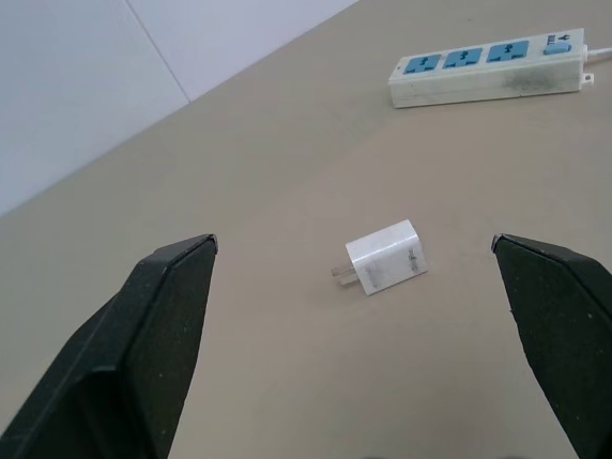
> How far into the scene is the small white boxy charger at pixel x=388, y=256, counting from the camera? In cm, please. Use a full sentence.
The small white boxy charger at pixel x=388, y=256 sits 25.1 cm from the camera.
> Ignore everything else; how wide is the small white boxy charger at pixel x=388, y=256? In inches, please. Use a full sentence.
For the small white boxy charger at pixel x=388, y=256, the width is 1.4 in.
